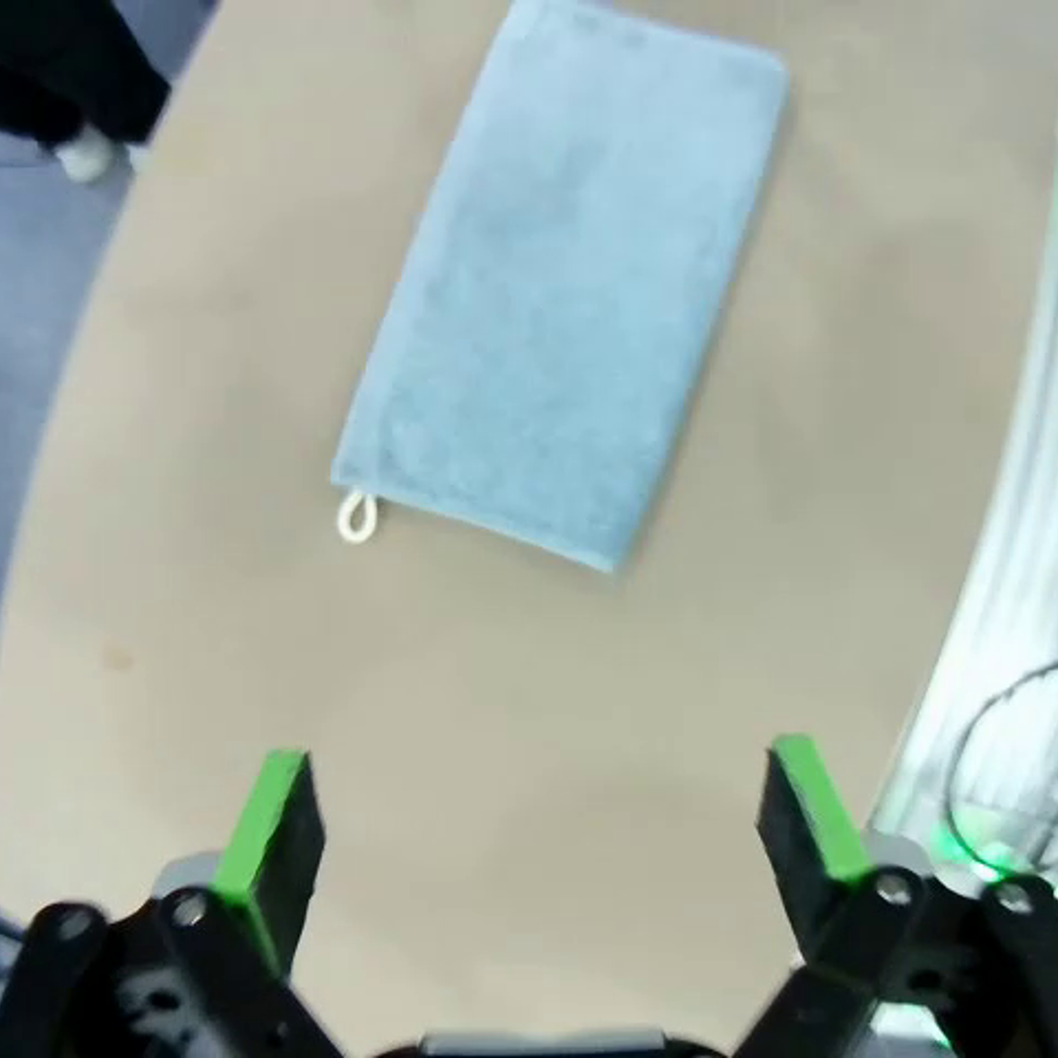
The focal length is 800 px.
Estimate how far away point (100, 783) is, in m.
0.48
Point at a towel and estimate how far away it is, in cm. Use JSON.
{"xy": [565, 289], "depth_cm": 45.3}
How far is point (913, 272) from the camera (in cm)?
45.1
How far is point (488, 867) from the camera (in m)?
0.48
